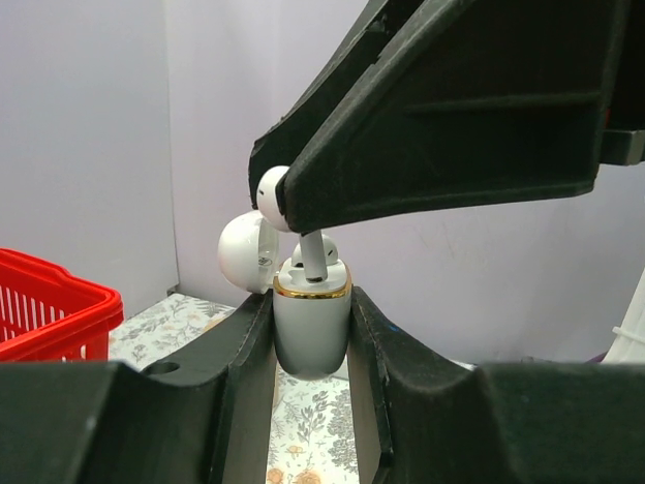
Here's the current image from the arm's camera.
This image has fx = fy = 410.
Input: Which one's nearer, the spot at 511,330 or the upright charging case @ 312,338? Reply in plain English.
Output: Comparing how far the spot at 511,330 and the upright charging case @ 312,338 are from the camera, the nearer is the upright charging case @ 312,338.
